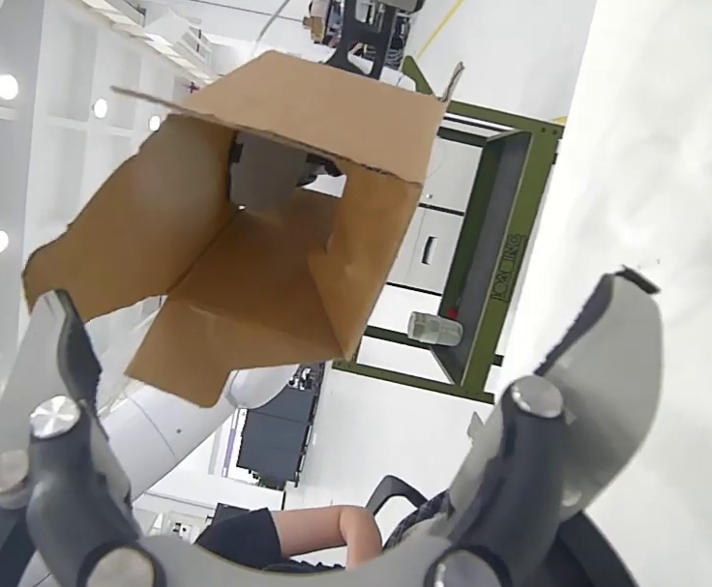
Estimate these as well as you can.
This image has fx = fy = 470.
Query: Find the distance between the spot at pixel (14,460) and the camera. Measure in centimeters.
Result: 7.1
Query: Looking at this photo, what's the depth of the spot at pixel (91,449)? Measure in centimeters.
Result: 7.3
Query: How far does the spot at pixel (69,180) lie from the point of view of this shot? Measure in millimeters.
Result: 4769
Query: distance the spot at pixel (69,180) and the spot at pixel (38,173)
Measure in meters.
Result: 0.432
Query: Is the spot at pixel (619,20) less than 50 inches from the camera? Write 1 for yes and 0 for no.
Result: 1
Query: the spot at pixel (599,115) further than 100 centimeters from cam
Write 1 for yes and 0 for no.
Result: 0
